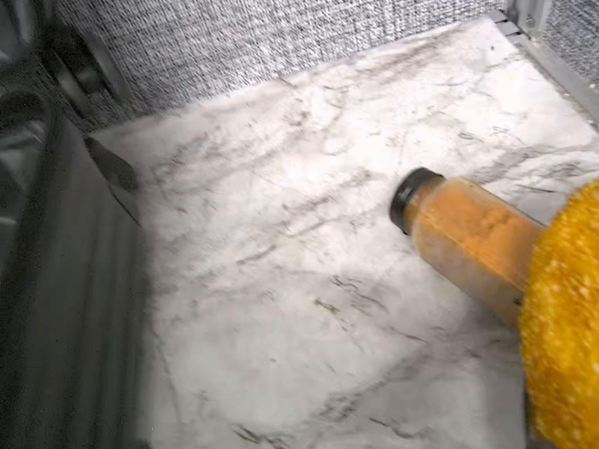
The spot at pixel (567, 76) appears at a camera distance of 35.3 cm.
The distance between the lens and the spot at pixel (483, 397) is 19.1 cm.
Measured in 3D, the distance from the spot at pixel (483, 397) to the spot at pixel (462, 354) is 2.4 cm.
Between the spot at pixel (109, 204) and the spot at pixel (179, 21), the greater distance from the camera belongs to the spot at pixel (179, 21).
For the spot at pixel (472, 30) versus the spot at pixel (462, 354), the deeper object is the spot at pixel (472, 30).
